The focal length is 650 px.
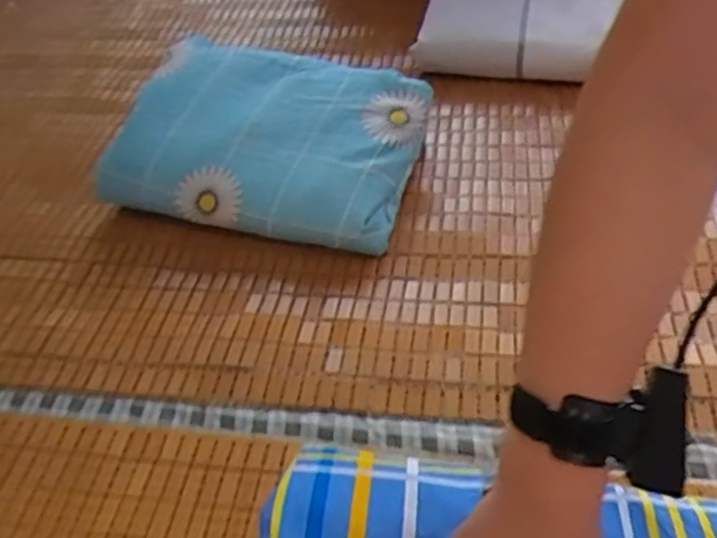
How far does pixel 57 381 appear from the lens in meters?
0.607

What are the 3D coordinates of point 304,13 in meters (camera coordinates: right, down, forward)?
(-0.090, -0.427, 1.094)

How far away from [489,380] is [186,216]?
1.203 feet

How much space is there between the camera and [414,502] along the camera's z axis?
462mm

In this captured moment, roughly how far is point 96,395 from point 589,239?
1.525 ft

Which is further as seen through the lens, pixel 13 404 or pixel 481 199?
pixel 481 199

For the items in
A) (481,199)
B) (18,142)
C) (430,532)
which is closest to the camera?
(430,532)

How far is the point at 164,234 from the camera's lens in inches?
28.59

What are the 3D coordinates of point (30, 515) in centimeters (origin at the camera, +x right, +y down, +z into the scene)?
(-26.0, 19.5, 51.8)

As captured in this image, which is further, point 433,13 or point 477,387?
point 433,13

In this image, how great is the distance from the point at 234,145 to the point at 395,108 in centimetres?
18.5

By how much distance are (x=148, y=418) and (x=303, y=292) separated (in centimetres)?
19.4

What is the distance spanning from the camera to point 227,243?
0.720 meters

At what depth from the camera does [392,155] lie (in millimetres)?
720

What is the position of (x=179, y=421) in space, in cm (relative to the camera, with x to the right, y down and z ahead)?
(-15.8, 13.4, 57.8)

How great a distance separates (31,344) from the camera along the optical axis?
2.079 ft

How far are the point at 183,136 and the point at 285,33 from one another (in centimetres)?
43.0

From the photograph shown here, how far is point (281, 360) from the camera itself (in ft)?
2.006

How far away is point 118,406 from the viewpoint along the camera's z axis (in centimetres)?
59.1

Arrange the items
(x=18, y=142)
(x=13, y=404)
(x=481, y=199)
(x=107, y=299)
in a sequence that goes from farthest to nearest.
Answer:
(x=18, y=142)
(x=481, y=199)
(x=107, y=299)
(x=13, y=404)

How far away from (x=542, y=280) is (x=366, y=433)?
0.862 ft

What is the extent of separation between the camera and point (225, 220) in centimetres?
70.8

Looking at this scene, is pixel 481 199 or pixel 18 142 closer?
pixel 481 199
